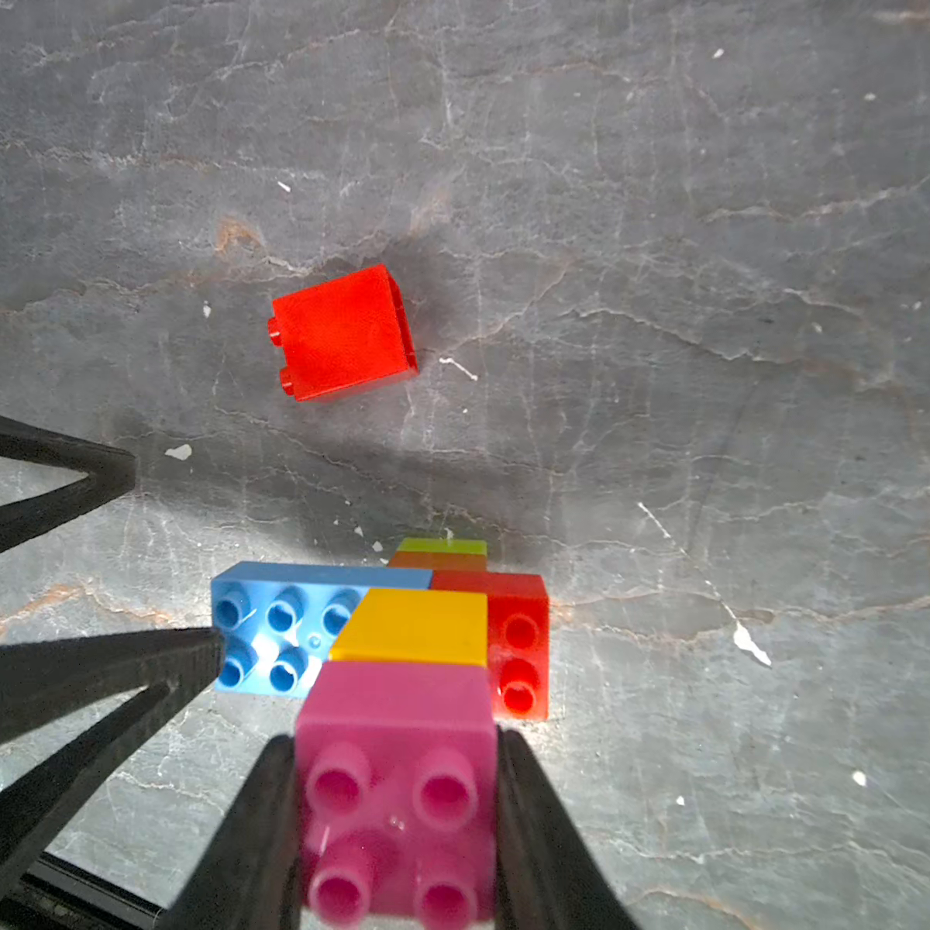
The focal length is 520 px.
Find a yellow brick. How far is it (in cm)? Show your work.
Position in the image: (404, 625)
Opposite edges: (347, 624), (487, 629)
Size in the image = sqrt((487 - 347)^2 + (629 - 624)^2) = 140 px
Actual size ≈ 3.0 cm
Distance = focal length * actual size / size in the image = 520 * 3.0 / 140 = 11.1 cm
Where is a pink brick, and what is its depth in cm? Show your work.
Position in the image: (394, 734)
Opposite edges: (302, 794), (494, 797)
Size in the image = sqrt((494 - 302)^2 + (797 - 794)^2) = 192 px
Actual size ≈ 2.9 cm
Distance = focal length * actual size / size in the image = 520 * 2.9 / 192 = 7.9 cm
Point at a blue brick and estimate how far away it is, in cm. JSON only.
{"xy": [280, 608], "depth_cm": 14.6}
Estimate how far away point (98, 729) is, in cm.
12.8
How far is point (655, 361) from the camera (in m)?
0.178
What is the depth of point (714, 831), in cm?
18.7
